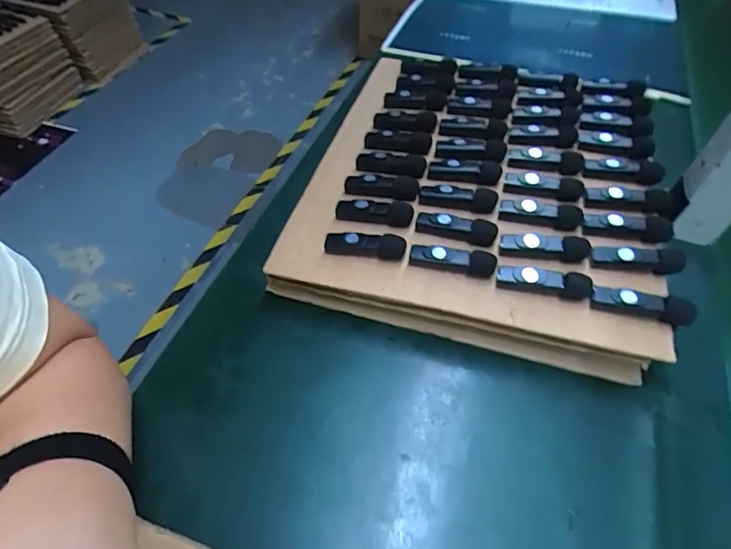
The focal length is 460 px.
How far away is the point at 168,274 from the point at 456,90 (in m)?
1.05

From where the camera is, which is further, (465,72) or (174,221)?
(174,221)

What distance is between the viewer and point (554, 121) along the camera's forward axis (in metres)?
0.46

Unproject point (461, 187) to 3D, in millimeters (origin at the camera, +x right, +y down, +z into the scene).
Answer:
(82, -74, 392)

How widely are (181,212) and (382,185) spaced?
1.22 m

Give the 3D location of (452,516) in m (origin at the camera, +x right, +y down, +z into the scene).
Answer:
(0.054, 0.150, 0.284)

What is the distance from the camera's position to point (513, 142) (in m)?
0.43

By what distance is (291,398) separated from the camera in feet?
1.11

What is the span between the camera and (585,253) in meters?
0.34

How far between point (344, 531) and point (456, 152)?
1.050 feet

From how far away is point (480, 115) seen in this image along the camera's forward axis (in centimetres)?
46.2

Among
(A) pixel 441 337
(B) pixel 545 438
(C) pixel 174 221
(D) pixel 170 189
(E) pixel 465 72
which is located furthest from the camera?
(D) pixel 170 189

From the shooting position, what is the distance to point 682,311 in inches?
11.95

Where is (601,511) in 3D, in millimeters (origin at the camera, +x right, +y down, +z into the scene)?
(147, 148, 286)

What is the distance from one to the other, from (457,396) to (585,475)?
0.09m

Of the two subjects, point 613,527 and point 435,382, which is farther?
point 435,382

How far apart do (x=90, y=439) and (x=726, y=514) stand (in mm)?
376

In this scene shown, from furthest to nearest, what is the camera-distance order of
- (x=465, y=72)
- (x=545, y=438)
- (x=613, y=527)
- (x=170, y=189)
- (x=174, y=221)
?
(x=170, y=189), (x=174, y=221), (x=465, y=72), (x=545, y=438), (x=613, y=527)

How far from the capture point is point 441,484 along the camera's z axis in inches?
11.66

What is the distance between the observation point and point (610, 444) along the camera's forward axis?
312 millimetres

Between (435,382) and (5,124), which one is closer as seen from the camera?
(435,382)

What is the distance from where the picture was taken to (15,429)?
264mm

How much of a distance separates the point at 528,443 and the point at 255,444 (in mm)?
188
